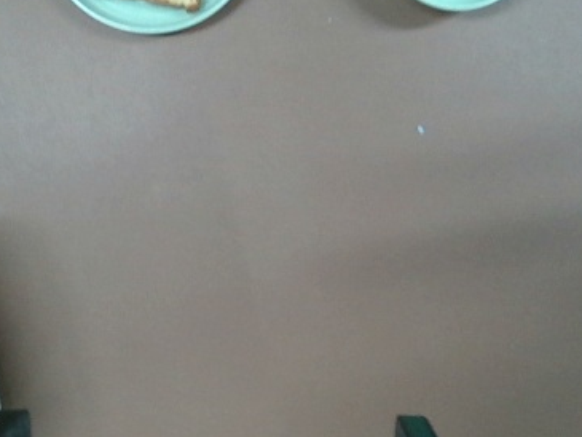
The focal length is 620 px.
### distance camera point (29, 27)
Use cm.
approximately 56.4 cm

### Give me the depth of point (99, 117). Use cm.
approximately 57.9 cm

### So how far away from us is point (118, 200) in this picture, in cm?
approximately 59.2 cm

